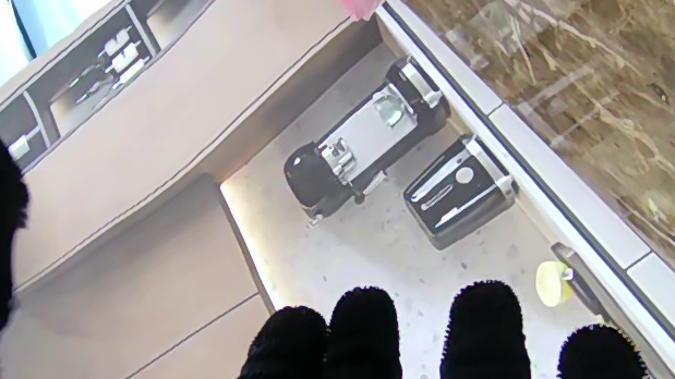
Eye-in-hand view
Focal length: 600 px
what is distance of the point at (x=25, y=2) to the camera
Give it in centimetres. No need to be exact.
Close to 245 cm.

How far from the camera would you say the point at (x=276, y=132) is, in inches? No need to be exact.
Looks like 35 in.

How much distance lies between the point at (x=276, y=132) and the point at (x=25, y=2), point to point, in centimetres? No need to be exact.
205 cm or so.

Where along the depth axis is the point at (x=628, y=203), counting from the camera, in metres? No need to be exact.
About 0.45 m.

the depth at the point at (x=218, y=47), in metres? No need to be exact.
That's 0.97 m.

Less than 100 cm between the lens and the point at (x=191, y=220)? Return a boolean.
True

